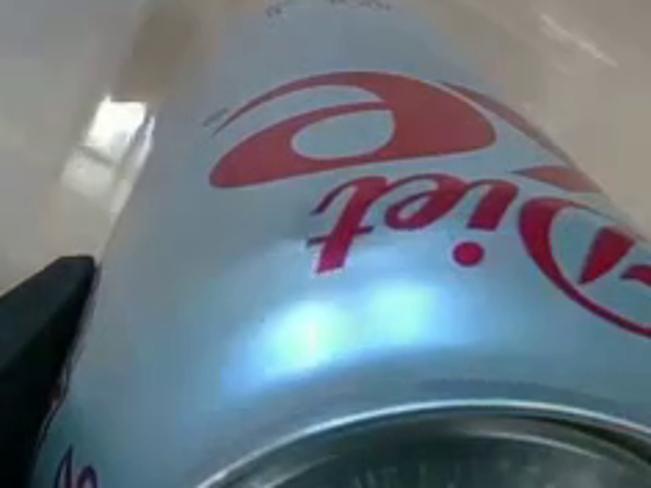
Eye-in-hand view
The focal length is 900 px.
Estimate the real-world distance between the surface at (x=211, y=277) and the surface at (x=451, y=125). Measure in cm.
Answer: That's roughly 3.2 cm.
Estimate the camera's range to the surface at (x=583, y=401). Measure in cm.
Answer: Around 6.9 cm.
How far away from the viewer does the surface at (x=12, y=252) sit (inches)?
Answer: Roughly 8.0 in.
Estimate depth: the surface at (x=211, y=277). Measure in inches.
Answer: It's about 3.0 in away.
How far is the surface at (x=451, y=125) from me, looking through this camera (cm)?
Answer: The depth is 9.3 cm.
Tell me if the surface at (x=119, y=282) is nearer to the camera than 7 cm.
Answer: no
